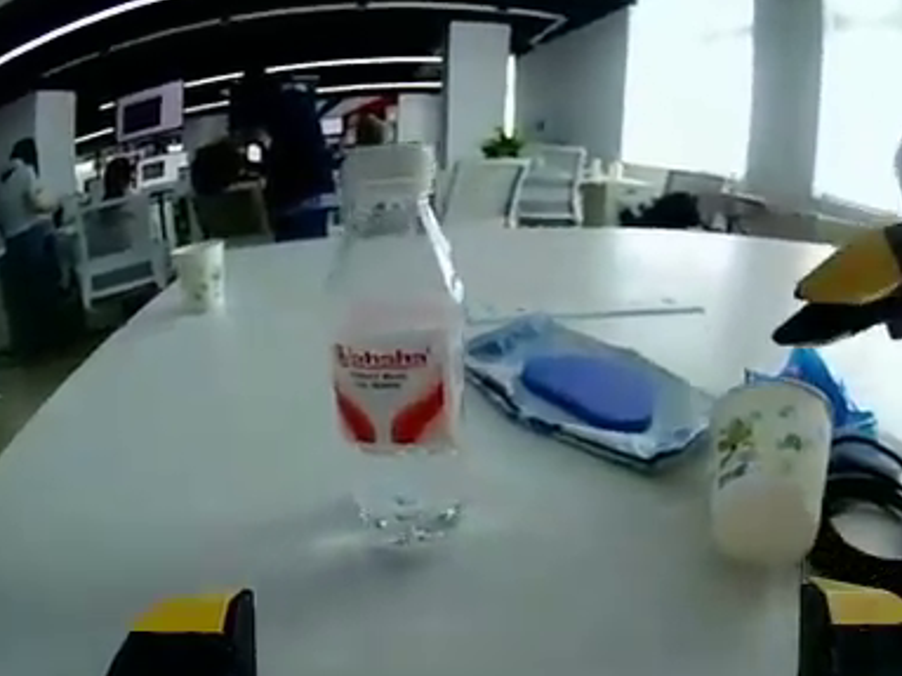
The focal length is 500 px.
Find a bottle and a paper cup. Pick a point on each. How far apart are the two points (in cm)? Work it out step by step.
Bottle: pixel (394, 286), depth ~ 17.1 cm
Paper cup: pixel (771, 427), depth ~ 21.5 cm
Difference across the image ~ 17.5 cm
Depth difference = 21.5 - 17.1 = 4.4 cm
Straight-line distance = sqrt(difference across the image**2 + depth difference**2) = sqrt(17.5**2 + 4.4**2) = 18.0 cm
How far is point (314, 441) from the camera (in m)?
0.306
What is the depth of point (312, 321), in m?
0.509
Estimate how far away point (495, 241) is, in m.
0.916
